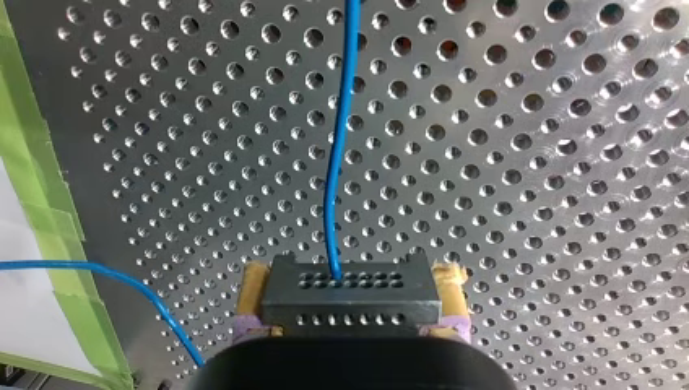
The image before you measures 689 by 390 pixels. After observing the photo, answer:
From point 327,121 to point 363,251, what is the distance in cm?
8.9

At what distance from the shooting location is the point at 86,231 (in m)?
0.339

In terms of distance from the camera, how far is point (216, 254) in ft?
1.076

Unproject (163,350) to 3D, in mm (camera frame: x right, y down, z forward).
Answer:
(-154, 119, 414)

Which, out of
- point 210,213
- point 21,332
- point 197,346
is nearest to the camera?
point 210,213

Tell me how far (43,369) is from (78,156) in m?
0.308

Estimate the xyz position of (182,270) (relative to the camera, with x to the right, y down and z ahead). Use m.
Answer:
(-0.115, 0.043, 0.343)

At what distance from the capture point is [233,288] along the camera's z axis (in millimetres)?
346

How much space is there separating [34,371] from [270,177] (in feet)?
1.297

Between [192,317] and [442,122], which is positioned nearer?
[442,122]

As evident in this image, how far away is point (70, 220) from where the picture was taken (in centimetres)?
33.5

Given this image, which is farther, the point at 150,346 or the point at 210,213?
the point at 150,346

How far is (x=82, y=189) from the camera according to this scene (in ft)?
1.030

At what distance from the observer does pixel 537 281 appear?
28.7cm

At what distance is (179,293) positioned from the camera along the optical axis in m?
0.360

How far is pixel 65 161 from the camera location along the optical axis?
30.2cm

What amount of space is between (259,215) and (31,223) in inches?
6.96
